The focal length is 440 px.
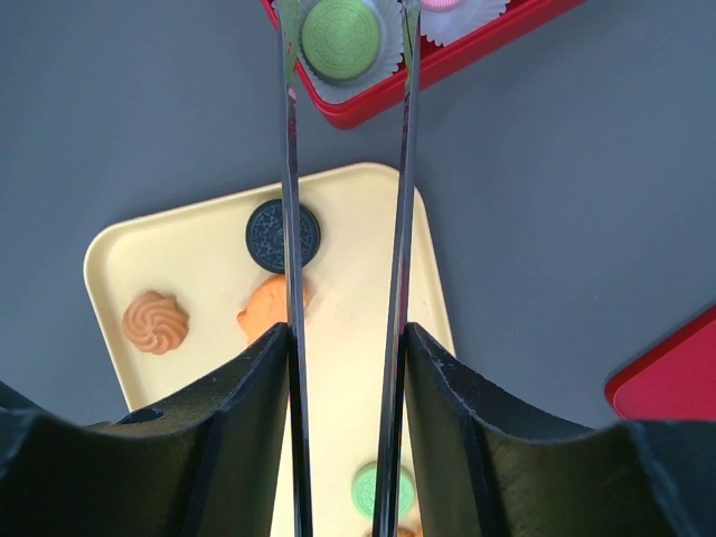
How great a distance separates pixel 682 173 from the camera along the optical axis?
265 mm

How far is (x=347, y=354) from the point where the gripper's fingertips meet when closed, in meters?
0.147

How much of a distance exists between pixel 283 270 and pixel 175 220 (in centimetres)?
7.7

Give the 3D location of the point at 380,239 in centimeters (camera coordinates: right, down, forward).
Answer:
(1.4, -2.0, 27.7)

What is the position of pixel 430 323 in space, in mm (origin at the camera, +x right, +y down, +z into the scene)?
(47, 34, 286)

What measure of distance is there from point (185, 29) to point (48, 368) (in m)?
0.246

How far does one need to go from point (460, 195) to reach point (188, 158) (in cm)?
17.2

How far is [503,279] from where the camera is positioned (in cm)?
28.1

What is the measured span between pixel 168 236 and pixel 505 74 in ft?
0.757

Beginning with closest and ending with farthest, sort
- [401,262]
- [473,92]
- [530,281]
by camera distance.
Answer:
[401,262] → [473,92] → [530,281]

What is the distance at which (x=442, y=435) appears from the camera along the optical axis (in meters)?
0.084

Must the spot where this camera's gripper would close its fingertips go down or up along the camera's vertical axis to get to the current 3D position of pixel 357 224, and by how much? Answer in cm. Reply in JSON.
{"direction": "up", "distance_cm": 5.0}

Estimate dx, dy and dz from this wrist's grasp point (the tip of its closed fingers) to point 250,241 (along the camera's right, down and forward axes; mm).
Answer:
(-63, -39, 122)

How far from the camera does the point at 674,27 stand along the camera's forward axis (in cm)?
25.0

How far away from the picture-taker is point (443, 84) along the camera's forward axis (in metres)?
0.260

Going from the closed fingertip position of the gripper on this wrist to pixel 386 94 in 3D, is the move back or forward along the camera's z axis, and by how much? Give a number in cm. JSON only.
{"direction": "forward", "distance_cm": 7.3}

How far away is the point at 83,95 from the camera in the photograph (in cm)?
26.9

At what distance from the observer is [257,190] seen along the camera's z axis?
265 mm

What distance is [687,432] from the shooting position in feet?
0.111

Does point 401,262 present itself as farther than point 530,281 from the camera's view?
No

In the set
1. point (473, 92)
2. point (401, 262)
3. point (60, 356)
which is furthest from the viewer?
point (60, 356)

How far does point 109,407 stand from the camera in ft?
1.016

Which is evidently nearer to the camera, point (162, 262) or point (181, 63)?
point (181, 63)

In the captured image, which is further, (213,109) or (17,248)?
(17,248)

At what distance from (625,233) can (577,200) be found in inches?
1.48

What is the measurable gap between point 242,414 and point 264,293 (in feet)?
0.640

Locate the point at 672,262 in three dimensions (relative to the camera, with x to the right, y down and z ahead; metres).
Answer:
(0.200, -0.006, 0.275)
